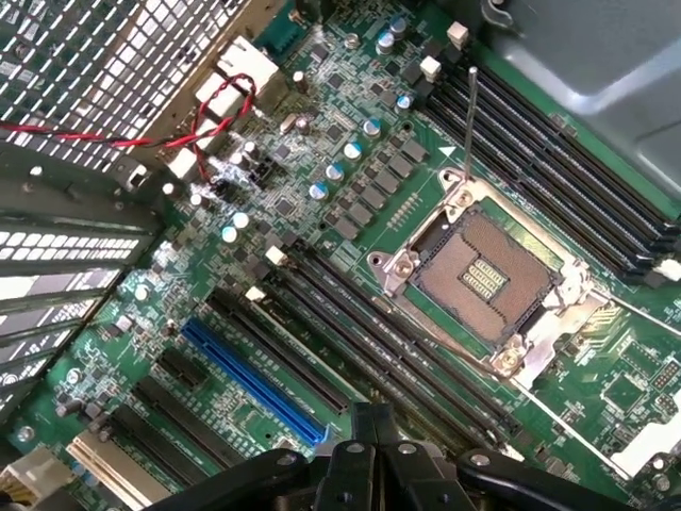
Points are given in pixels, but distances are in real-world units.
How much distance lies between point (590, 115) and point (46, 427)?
0.32m

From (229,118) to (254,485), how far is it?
16.3 centimetres

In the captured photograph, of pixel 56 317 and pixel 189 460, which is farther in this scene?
pixel 189 460

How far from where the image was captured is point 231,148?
218 millimetres

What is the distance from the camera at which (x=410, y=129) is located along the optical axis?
0.21 m

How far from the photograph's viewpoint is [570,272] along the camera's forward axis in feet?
0.69

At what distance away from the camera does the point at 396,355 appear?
8.31 inches

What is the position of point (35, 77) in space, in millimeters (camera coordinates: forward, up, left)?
(122, 54, 90)

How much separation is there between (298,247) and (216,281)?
0.167 ft

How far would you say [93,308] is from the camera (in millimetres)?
220

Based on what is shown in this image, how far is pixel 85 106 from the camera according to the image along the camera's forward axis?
147 millimetres

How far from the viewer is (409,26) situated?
0.21m

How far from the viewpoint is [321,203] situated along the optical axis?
0.22 metres

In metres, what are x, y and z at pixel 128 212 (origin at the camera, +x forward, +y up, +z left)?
(0.199, 0.023, 0.101)

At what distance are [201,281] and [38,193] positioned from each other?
0.09 m

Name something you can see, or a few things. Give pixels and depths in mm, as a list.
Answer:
- open socket [496,270]: 211 mm
